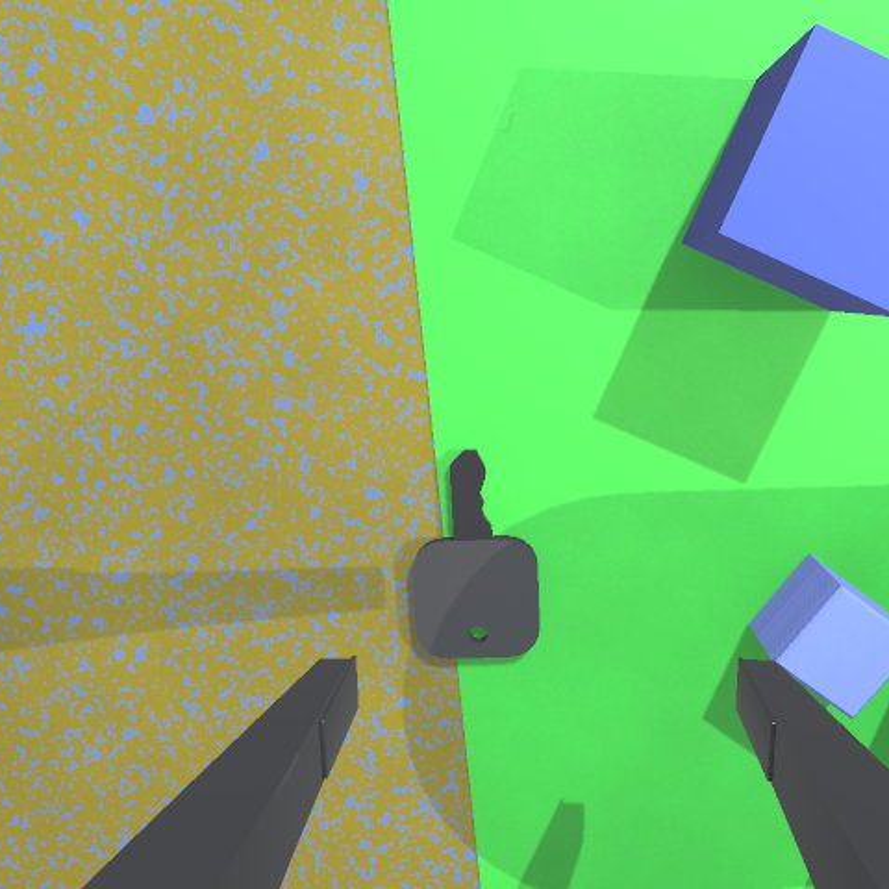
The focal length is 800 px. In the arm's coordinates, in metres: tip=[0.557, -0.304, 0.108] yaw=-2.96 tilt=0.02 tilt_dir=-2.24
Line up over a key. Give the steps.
Key: pixel (475, 580)
Going straight down, the gripper lands at: (543, 573)
Gap right in the picture ≈ -0.015 m
Gap up in the picture ≈ 0.000 m
Picture right, in the arm's axes = (cos(yaw), sin(yaw)) = (cos(-2.96), sin(-2.96)) = (-0.984, -0.181)
Picture up, in the arm's axes = (-sin(yaw), cos(yaw)) = (0.181, -0.984)
Move = gap right × picture right + gap up × picture up = -0.015 × (-0.984, -0.181) + 0.000 × (0.181, -0.984) = (0.015, 0.003) m
Goal = tip + move = (0.557, -0.304) + (0.015, 0.003) = (0.572, -0.301) m
Length of the move = √(0.015² + 0.003²) = 0.015 m
Lined up already (within 0.02 m)? 0.015 < 0.02, so yes
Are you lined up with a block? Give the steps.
Block: pixel (843, 176)
Going straight down, the gripper lands at: (543, 573)
Gap right in the picture ≈ 0.048 m
Gap up in the picture ≈ 0.080 m
Picture right, in the arm's axes = (cos(yaw), sin(yaw)) = (cos(-2.96), sin(-2.96)) = (-0.984, -0.181)
Picture up, in the arm's axes = (-sin(yaw), cos(yaw)) = (0.181, -0.984)
Move = gap right × picture right + gap up × picture up = 0.048 × (-0.984, -0.181) + 0.080 × (0.181, -0.984) = (-0.033, -0.087) m
Goal = tip + move = (0.557, -0.304) + (-0.033, -0.087) = (0.524, -0.391) m
Length of the move = √((-0.033)² + (-0.087)²) = 0.093 m
Lined up (within 0.02 m)? 0.093 ≥ 0.02, so no
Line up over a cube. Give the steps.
Cube: pixel (832, 636)
Going straight down, the gripper lands at: (543, 573)
Gap right in the picture ≈ 0.057 m
Gap up in the picture ≈ -0.005 m
Picture right, in the arm's axes = (cos(yaw), sin(yaw)) = (cos(-2.96), sin(-2.96)) = (-0.984, -0.181)
Picture up, in the arm's axes = (-sin(yaw), cos(yaw)) = (0.181, -0.984)
Move = gap right × picture right + gap up × picture up = 0.057 × (-0.984, -0.181) + (-0.005) × (0.181, -0.984) = (-0.057, -0.005) m
Goal = tip + move = (0.557, -0.304) + (-0.057, -0.005) = (0.500, -0.309) m
Length of the move = √((-0.057)² + (-0.005)²) = 0.057 m
Lined up already (within 0.02 m)? 0.057 ≥ 0.02, so no
